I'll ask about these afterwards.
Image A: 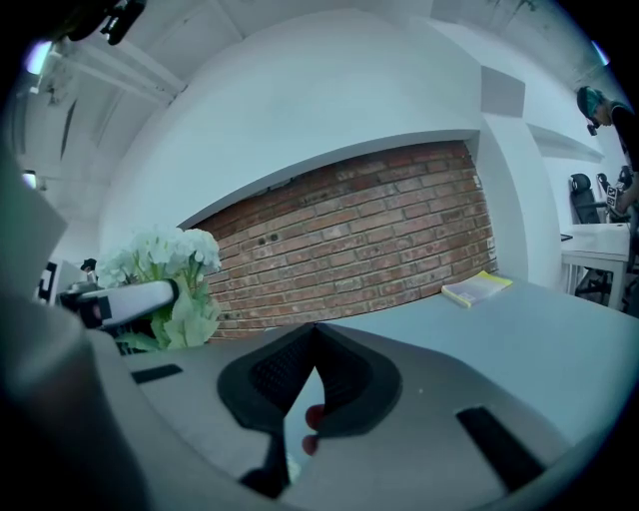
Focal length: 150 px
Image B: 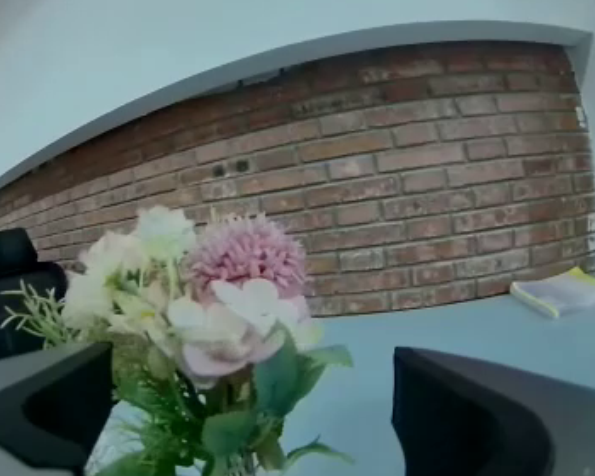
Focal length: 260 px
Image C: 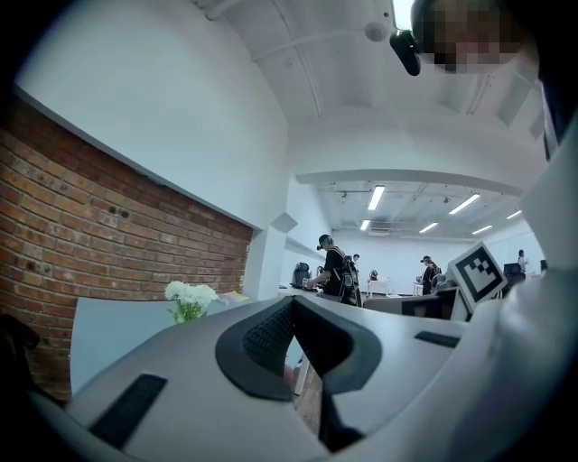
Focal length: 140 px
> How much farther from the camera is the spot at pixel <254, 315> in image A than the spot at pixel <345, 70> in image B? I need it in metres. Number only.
0.139
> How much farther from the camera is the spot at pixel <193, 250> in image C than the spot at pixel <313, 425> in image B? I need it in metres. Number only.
0.486
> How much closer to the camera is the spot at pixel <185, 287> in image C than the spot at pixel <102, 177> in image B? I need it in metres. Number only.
0.444
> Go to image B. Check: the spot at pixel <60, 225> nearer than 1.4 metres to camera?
Yes
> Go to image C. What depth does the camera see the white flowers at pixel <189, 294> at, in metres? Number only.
0.276
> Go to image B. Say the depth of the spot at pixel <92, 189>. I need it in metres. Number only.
0.746
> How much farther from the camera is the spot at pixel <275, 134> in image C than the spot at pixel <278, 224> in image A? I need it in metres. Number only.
0.779
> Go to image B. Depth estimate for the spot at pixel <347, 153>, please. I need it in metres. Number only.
0.639
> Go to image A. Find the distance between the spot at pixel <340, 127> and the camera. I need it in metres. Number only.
0.470
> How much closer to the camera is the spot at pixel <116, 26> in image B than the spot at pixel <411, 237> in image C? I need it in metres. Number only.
3.909
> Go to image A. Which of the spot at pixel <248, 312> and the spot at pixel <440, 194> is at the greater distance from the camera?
spot at pixel <248, 312>
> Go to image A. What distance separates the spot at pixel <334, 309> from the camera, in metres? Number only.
0.658
